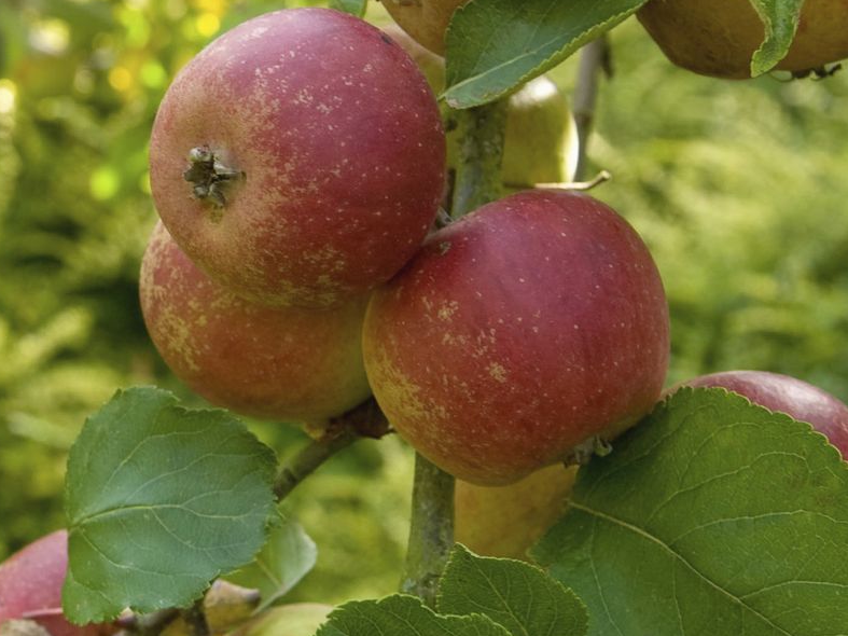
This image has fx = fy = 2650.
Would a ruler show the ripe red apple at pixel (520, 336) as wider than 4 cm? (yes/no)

yes

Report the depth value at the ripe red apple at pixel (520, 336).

52.0 cm

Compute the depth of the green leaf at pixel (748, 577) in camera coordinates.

50.8 cm

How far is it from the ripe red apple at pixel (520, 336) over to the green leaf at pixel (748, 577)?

6.3 cm

